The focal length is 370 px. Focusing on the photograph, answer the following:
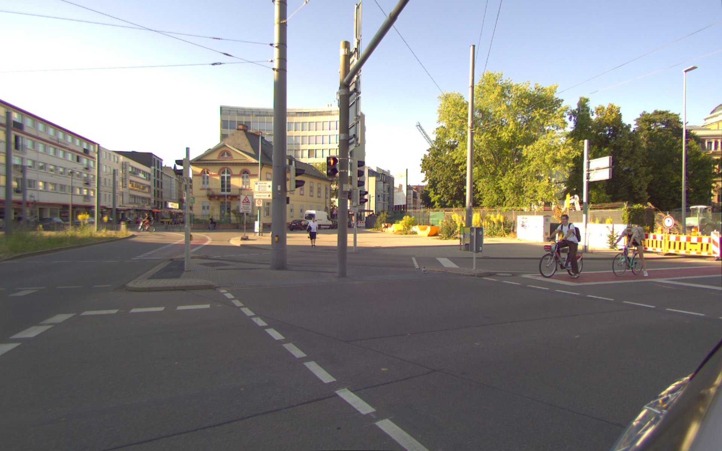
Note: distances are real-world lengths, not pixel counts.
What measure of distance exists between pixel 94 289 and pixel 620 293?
1090 centimetres

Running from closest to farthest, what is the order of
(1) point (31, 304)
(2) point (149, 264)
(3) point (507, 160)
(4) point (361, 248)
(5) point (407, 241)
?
(1) point (31, 304), (2) point (149, 264), (4) point (361, 248), (5) point (407, 241), (3) point (507, 160)

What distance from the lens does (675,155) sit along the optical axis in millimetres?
52297

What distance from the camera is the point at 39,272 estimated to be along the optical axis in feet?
32.3

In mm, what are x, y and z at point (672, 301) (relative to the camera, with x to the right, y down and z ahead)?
(5953, 1466, 7031)

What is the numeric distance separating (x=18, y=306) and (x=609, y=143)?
67.8 meters

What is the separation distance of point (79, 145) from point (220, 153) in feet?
123

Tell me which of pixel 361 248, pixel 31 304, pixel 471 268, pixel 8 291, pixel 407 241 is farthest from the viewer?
pixel 407 241

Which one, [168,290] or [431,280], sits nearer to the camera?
[168,290]

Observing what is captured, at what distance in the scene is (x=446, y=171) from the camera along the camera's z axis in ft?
197

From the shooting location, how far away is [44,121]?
57.5m

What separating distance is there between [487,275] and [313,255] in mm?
8303

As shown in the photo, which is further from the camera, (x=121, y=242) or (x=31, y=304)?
(x=121, y=242)

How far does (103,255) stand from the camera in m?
14.7

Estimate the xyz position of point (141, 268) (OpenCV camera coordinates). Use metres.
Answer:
(-6.31, 1.34, 10.95)

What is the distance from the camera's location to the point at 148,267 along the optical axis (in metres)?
11.4

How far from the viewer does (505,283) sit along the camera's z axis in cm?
900

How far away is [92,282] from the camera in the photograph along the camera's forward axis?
8446 millimetres

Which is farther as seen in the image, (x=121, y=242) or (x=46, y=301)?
(x=121, y=242)

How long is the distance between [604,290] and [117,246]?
66.6ft

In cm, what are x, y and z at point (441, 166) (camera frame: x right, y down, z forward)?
(1339, -824, 5843)

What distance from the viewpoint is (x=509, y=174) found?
4914cm

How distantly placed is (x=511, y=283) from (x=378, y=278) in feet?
10.7
